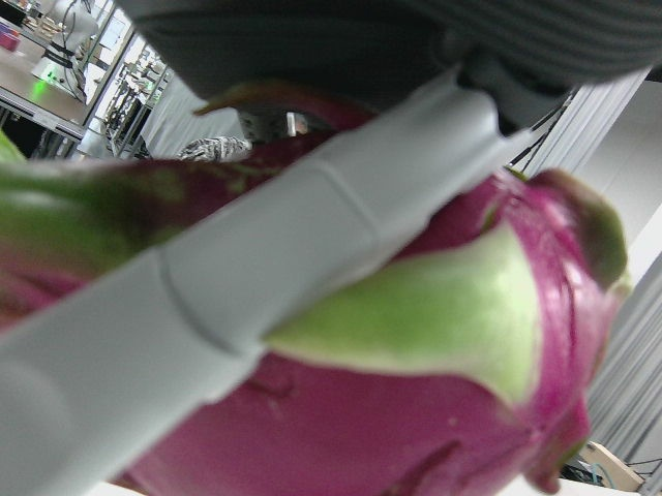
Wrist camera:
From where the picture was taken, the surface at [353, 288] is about 0.070 metres away.
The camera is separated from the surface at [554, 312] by 0.086 metres.
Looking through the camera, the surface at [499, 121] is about 0.078 metres away.
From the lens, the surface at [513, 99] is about 0.074 metres away.
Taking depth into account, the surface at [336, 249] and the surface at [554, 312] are 0.046 metres apart.
